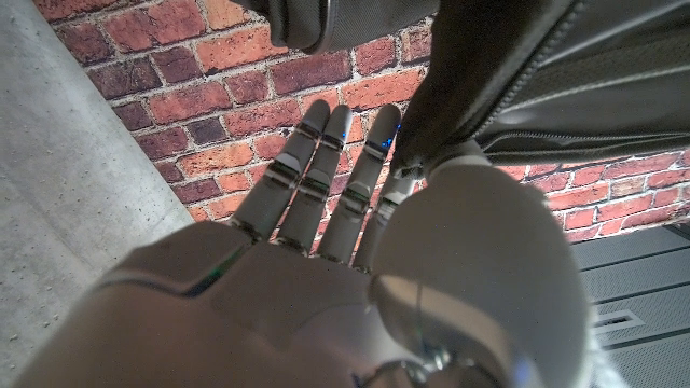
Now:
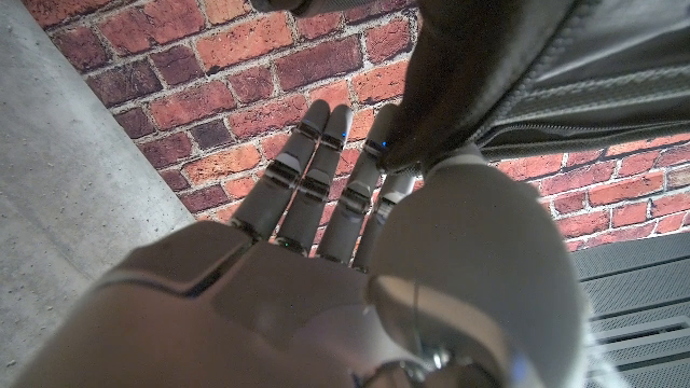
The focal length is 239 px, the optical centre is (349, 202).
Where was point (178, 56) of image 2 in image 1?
[178, 56]
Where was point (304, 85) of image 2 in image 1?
[297, 91]
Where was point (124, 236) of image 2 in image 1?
[118, 224]
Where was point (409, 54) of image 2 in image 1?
[394, 68]
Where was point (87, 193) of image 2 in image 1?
[84, 181]
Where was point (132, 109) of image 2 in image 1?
[131, 103]
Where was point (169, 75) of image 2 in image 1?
[169, 74]
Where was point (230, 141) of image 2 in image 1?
[224, 138]
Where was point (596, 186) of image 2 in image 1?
[553, 194]
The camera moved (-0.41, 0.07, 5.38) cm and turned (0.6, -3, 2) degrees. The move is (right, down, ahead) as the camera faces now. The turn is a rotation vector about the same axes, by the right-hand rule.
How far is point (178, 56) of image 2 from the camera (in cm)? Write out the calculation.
In image 1: (178, 56)
Lens distortion: small, but non-square pixels can throw off triangulation
Depth ≈ 48.2 cm
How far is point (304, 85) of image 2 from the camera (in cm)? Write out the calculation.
In image 1: (297, 91)
Lens distortion: small, but non-square pixels can throw off triangulation
Depth ≈ 51.4 cm
